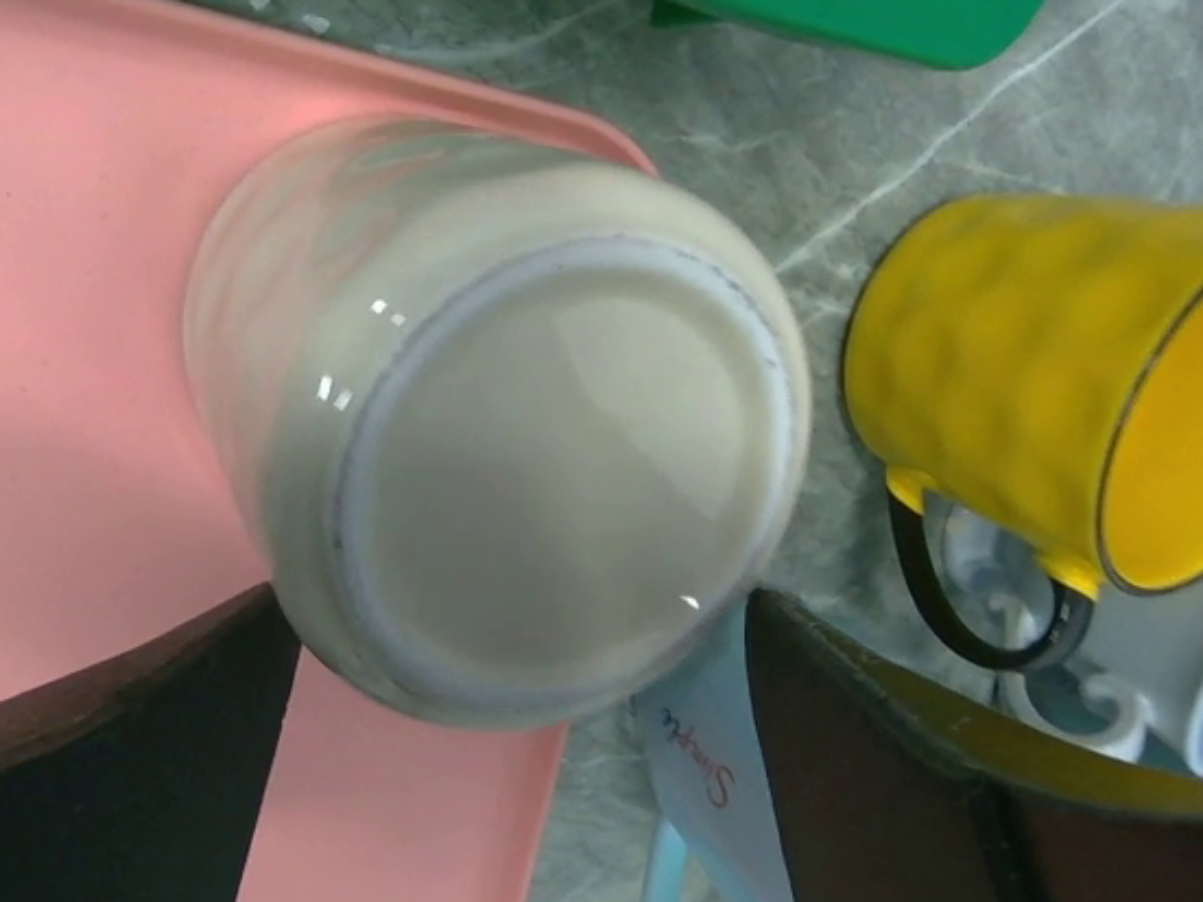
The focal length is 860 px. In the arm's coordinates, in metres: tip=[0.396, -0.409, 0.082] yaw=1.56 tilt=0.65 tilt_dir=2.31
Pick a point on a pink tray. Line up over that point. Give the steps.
Pink tray: at (60, 127)
Where the gripper would land: (520, 605)
Gap right in the image ~ -0.054 m
Gap up in the image ~ 0.075 m
Image right, in the arm's axes = (cos(yaw), sin(yaw)) = (cos(1.56), sin(1.56)) = (0.011, 1.000)
Image up, in the arm's axes = (-sin(yaw), cos(yaw)) = (-1.000, 0.011)
Move = gap right * image right + gap up * image up = -0.054 * (0.011, 1.000) + 0.075 * (-1.000, 0.011) = (-0.076, -0.053) m
Goal = tip + move = (0.396, -0.409) + (-0.076, -0.053) = (0.320, -0.462) m
Distance to move = sqrt((-0.076)**2 + (-0.053)**2) = 0.093 m
Lined up to begin with (within 0.02 m)? 0.093 >= 0.02, so no
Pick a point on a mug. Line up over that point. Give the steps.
Mug: at (1049, 357)
Where the gripper would land: (520, 605)
Gap right in the image ~ 0.126 m
Gap up in the image ~ 0.029 m
Image right, in the arm's axes = (cos(yaw), sin(yaw)) = (cos(1.56), sin(1.56)) = (0.011, 1.000)
Image up, in the arm's axes = (-sin(yaw), cos(yaw)) = (-1.000, 0.011)
Move = gap right * image right + gap up * image up = 0.126 * (0.011, 1.000) + 0.029 * (-1.000, 0.011) = (-0.028, 0.126) m
Goal = tip + move = (0.396, -0.409) + (-0.028, 0.126) = (0.368, -0.283) m
Distance to move = sqrt((-0.028)**2 + 0.126**2) = 0.129 m
Lined up to begin with (within 0.02 m)? 0.129 >= 0.02, so no
